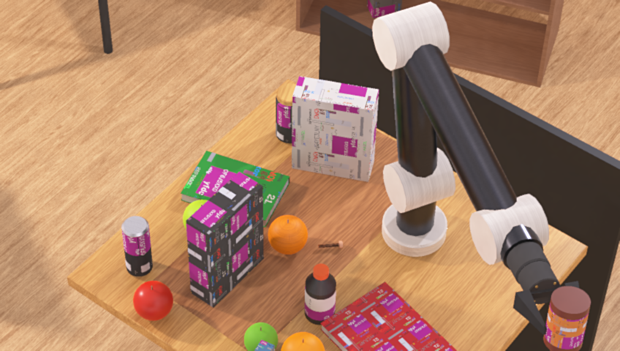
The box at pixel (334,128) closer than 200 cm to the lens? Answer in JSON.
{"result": false}

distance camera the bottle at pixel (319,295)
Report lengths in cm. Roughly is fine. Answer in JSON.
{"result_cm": 301}

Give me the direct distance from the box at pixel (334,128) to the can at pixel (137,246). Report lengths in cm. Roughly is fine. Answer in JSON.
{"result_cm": 48}

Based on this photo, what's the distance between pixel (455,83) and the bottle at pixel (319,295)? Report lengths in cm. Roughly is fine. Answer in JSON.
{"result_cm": 48}

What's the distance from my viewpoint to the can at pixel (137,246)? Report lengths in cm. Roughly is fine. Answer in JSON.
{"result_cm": 307}

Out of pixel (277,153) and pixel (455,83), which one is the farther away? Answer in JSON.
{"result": "pixel (277,153)"}

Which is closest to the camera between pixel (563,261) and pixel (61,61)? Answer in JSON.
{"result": "pixel (563,261)"}

